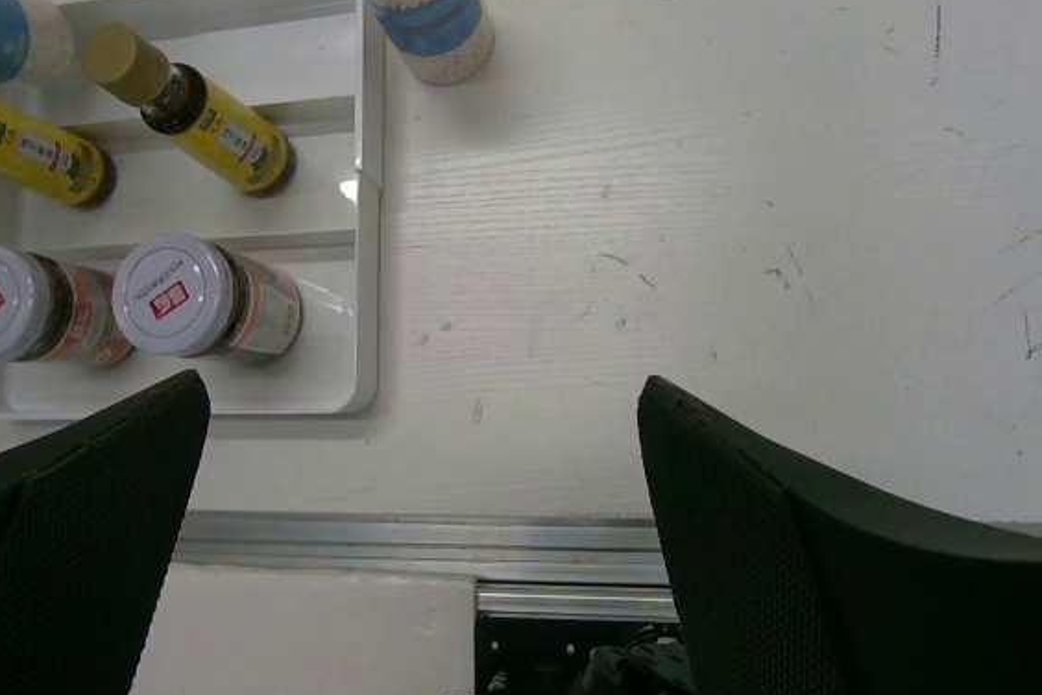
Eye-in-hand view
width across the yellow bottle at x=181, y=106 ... 1.4 in
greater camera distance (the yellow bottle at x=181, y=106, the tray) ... the tray
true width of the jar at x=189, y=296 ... 2.2 in
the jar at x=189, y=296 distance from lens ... 13.7 in
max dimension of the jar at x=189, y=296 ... 4.0 in
